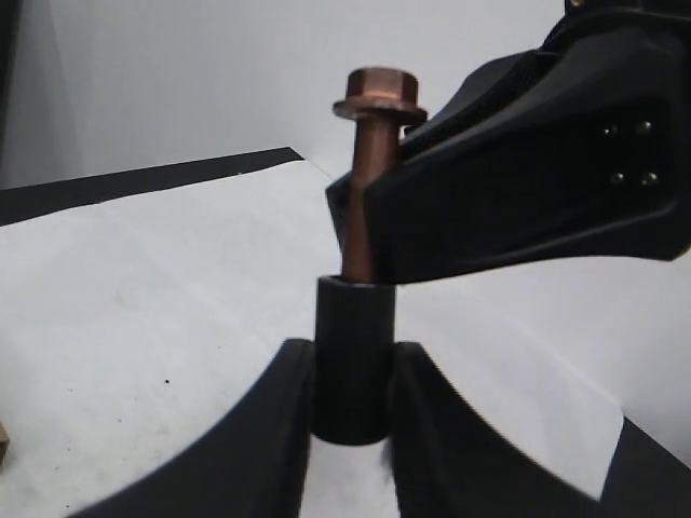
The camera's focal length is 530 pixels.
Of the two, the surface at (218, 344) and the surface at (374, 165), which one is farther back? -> The surface at (218, 344).
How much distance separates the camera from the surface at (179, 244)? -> Approx. 0.594 m.
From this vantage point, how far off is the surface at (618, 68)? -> Approx. 0.116 m.
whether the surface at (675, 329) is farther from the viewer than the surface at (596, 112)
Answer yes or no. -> Yes.
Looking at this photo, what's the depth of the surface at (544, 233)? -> Approx. 0.120 m.
